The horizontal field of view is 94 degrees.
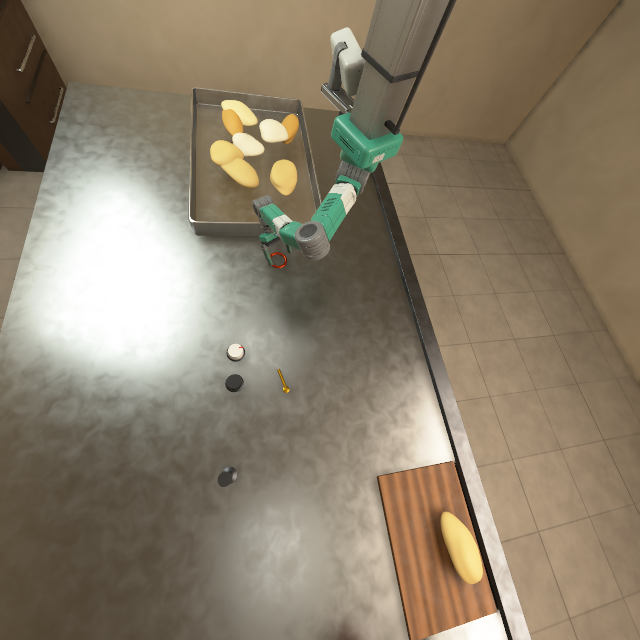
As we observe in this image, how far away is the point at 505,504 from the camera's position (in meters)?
2.031

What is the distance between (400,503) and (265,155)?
1.775 meters

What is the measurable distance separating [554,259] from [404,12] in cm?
336.6

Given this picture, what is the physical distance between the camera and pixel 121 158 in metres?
1.456

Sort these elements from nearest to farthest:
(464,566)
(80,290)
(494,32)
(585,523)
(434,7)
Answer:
(434,7), (464,566), (80,290), (585,523), (494,32)

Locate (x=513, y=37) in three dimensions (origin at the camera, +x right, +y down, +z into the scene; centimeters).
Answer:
(180.1, -263.0, 276.2)

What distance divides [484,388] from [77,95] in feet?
10.533

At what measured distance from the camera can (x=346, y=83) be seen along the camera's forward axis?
3.059 feet

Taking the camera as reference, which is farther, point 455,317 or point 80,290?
point 455,317

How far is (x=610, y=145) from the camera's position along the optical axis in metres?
2.771

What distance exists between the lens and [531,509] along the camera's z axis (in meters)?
2.052

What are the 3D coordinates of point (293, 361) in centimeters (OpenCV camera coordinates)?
(-10.8, 17.0, 121.5)

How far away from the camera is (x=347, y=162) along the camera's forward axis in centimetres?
107.3

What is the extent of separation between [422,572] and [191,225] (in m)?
1.584

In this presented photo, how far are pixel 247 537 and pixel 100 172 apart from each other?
1.669 meters

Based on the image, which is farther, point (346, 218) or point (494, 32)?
point (494, 32)

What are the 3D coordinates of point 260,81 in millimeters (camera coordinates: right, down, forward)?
(-558, -2236, 2781)

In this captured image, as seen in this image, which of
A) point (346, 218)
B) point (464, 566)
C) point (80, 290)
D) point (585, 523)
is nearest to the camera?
point (464, 566)

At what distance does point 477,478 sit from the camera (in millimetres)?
1145

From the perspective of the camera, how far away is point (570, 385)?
2533mm

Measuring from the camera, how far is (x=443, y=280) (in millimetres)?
2725

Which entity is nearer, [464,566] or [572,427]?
[464,566]

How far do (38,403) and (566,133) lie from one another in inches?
185.43
